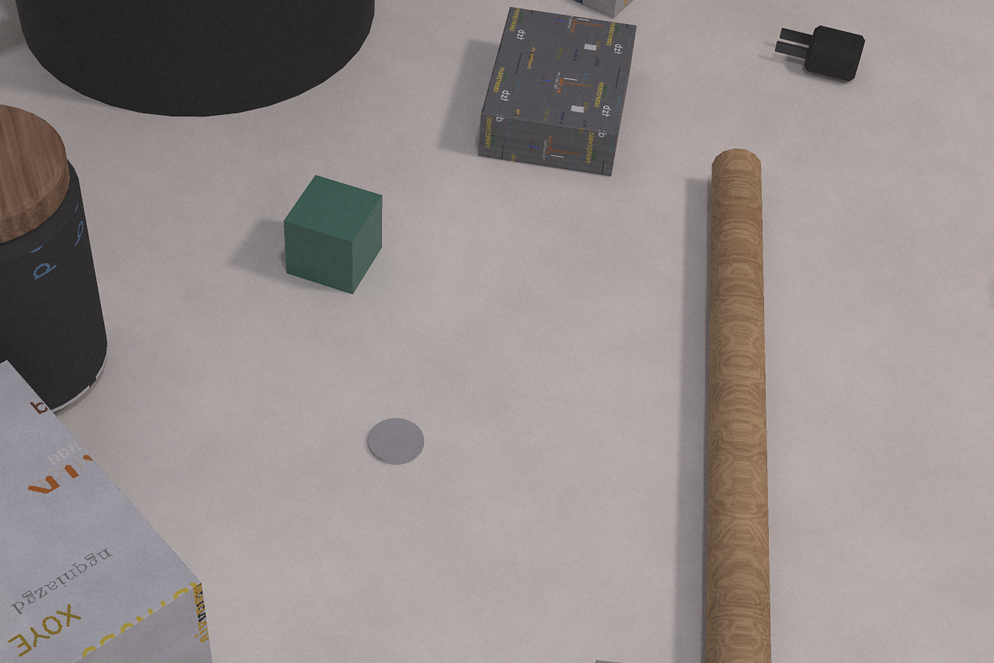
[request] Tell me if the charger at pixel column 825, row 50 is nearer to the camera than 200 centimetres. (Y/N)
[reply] Y
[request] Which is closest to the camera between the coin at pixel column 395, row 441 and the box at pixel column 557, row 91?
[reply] the coin
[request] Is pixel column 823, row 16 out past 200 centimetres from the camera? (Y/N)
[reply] N
